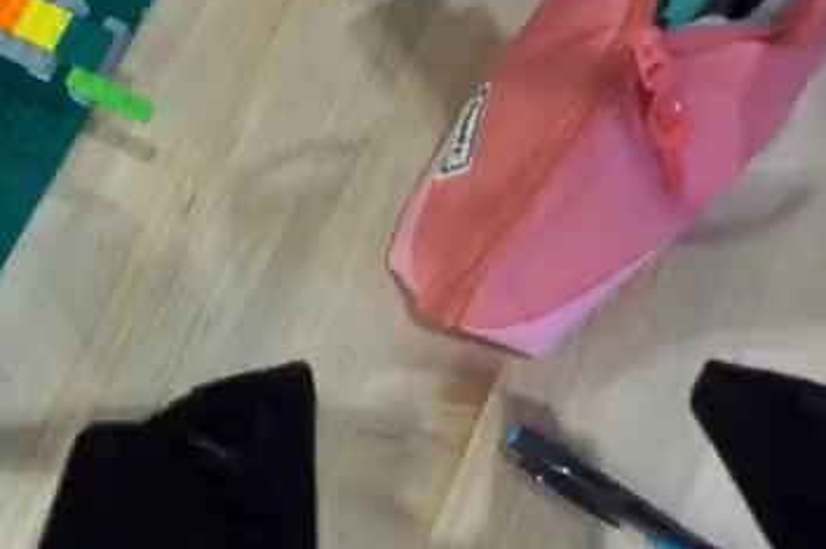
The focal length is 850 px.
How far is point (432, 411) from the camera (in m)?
0.348
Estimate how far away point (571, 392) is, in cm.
35.4
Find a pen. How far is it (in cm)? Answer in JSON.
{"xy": [583, 484], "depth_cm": 33.8}
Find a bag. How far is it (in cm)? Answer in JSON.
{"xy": [618, 120], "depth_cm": 28.4}
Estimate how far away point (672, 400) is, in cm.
35.6
